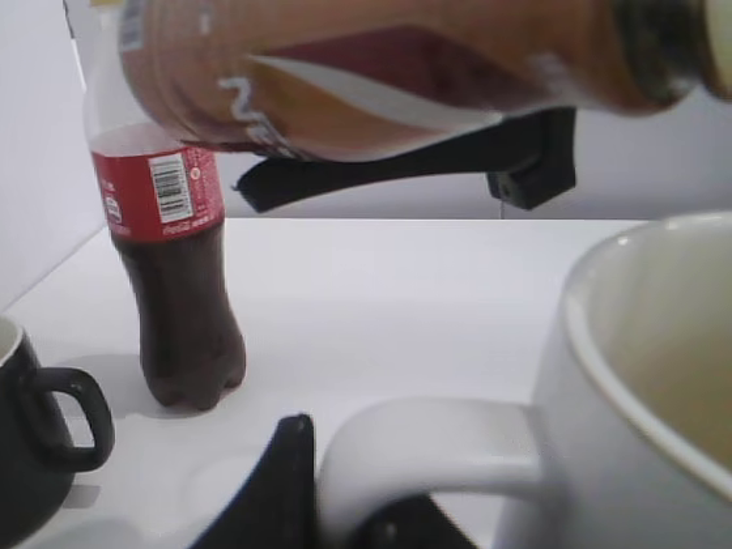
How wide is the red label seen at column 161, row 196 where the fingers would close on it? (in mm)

59 mm

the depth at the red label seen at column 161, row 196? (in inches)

12.3 in

